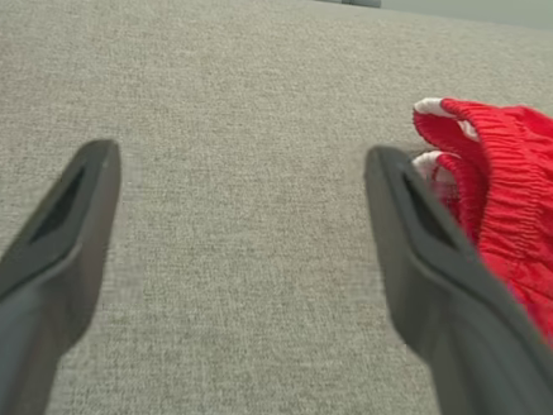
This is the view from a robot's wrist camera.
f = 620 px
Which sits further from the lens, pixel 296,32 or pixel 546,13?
pixel 546,13

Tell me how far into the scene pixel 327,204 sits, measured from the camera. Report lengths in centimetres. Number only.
27

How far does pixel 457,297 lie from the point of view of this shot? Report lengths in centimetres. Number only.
8

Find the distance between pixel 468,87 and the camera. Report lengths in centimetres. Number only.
38

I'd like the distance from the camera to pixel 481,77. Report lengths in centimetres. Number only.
39

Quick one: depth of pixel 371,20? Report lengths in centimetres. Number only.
44

